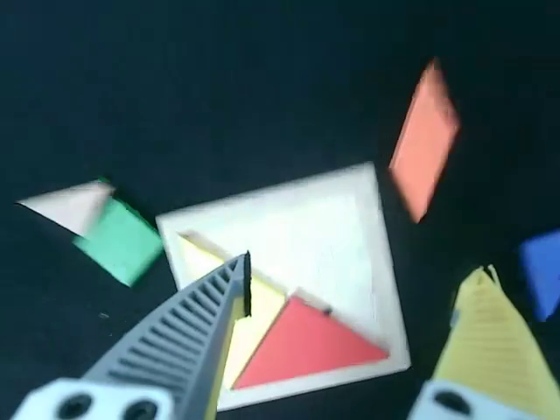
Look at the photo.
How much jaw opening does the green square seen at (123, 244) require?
Approximately 3.6 cm.
